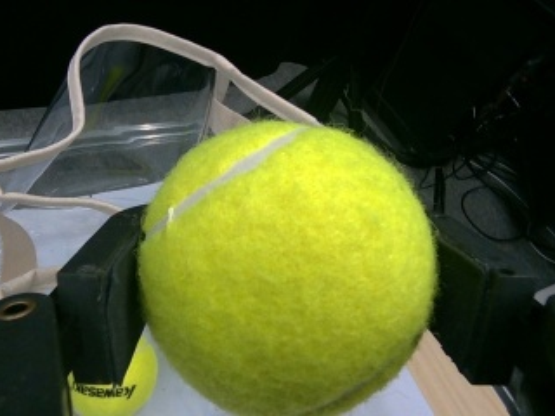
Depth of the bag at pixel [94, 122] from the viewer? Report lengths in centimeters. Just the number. 28.6
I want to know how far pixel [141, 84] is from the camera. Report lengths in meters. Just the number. 0.269
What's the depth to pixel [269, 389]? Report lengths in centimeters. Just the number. 7.0
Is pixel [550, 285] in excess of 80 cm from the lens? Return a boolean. True
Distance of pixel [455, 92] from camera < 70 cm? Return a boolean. False
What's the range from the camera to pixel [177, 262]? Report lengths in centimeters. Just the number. 7.1
